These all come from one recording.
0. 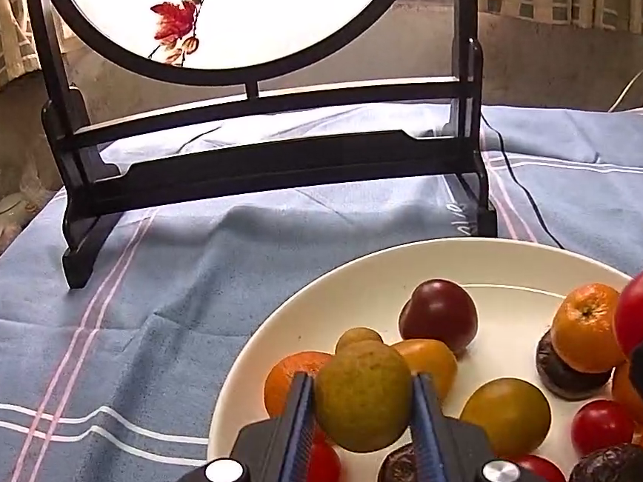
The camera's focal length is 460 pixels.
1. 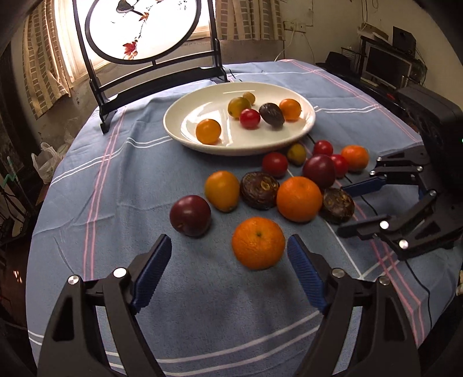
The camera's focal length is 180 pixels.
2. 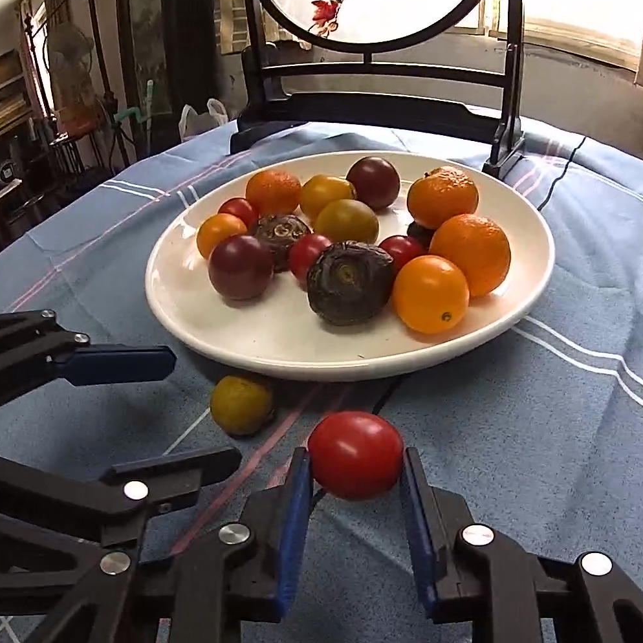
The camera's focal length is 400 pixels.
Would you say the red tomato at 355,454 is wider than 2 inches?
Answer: no
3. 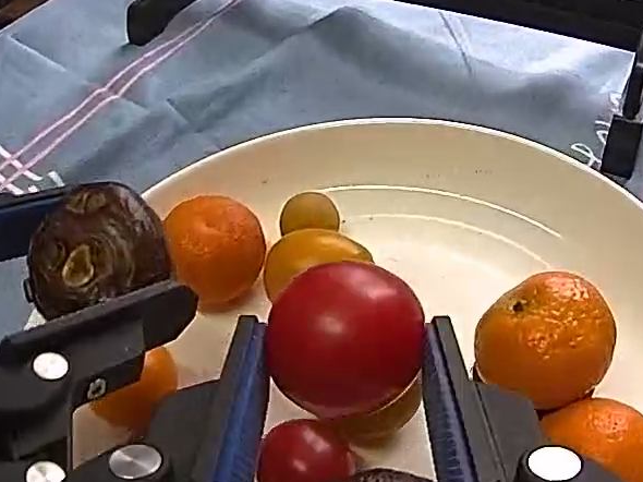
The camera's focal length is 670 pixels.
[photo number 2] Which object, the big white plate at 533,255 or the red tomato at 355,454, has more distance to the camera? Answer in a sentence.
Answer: The big white plate is farther.
